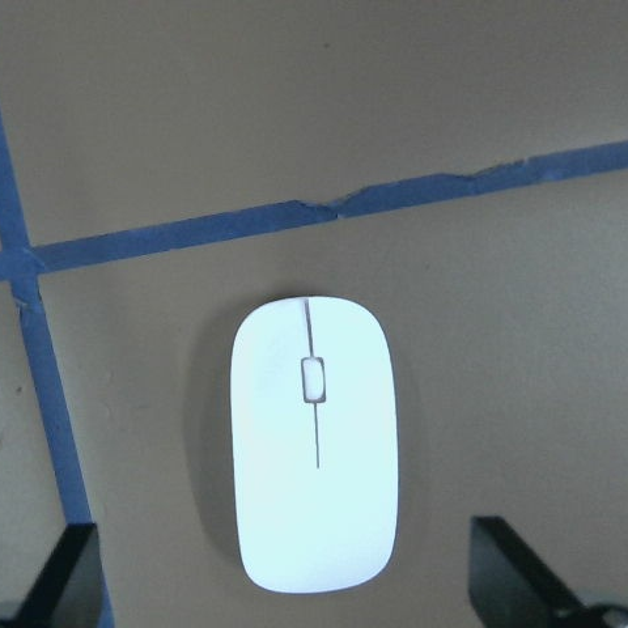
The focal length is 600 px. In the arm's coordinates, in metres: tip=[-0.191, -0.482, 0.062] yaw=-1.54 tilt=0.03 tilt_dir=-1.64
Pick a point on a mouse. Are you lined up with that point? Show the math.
Mouse: at (313, 391)
Spot straight below the gripper: (267, 472)
Gap right in the picture ~ 0.016 m
Gap up in the picture ~ 0.029 m
Picture right, in the arm's axes = (cos(yaw), sin(yaw)) = (cos(-1.54), sin(-1.54)) = (0.031, -1.000)
Picture up, in the arm's axes = (-sin(yaw), cos(yaw)) = (1.000, 0.031)
Move = gap right * picture right + gap up * picture up = 0.016 * (0.031, -1.000) + 0.029 * (1.000, 0.031) = (0.029, -0.015) m
Target = tip + move = (-0.191, -0.482) + (0.029, -0.015) = (-0.162, -0.497) m
Distance to move = sqrt(0.029**2 + (-0.015)**2) = 0.033 m
Lined up (within 0.02 m)? 0.033 >= 0.02, so no
